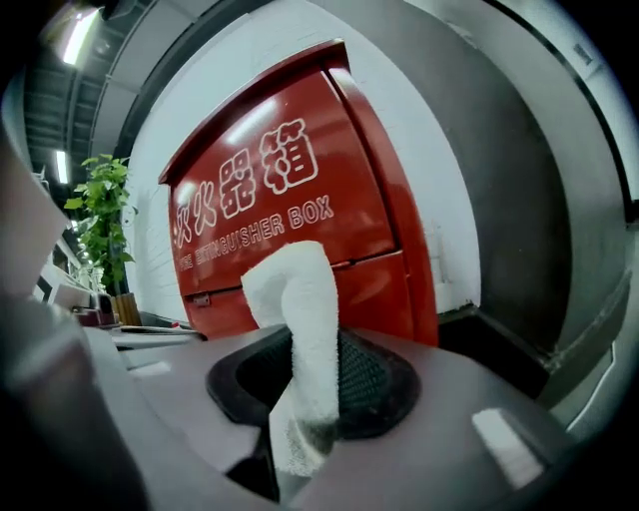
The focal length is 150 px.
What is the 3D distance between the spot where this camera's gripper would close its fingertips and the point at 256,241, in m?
0.08

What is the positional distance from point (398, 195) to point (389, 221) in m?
0.02

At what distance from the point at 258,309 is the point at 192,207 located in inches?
6.12

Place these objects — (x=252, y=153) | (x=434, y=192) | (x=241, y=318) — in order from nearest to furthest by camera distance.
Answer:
(x=252, y=153) < (x=241, y=318) < (x=434, y=192)

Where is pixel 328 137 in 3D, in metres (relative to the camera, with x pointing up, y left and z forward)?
(0.083, -0.008, 0.095)

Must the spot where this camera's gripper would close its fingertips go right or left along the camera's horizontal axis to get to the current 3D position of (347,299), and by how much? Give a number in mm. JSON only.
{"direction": "right", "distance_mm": 28}

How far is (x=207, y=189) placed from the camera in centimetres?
13.9

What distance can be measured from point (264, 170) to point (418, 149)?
0.30 metres

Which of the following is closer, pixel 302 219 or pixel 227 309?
pixel 302 219

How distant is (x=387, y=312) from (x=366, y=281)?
0.03m

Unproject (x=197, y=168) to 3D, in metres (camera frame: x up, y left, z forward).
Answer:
(0.106, 0.155, 0.147)

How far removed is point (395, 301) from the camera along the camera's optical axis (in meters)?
0.09

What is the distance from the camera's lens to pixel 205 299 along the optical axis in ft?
0.51

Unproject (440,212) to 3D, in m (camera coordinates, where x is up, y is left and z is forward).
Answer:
(0.070, -0.221, 0.225)

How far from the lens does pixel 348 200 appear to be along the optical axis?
0.10 metres

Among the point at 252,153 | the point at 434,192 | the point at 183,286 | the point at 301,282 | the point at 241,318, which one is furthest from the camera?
the point at 434,192

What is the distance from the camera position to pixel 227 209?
130 mm

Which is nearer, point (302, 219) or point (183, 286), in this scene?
point (302, 219)

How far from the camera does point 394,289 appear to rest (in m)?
0.09

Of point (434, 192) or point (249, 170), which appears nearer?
point (249, 170)

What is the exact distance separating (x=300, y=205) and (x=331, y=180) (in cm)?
2.9

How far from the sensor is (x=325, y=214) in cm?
10.1

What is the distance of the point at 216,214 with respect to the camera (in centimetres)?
13.5

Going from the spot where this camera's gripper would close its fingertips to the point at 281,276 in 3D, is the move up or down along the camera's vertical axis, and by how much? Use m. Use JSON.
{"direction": "up", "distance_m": 0.036}

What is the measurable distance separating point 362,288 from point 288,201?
8.3 cm

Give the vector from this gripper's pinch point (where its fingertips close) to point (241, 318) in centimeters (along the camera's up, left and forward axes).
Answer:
(-1.8, 7.4, 3.3)

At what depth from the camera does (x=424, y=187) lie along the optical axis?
231mm
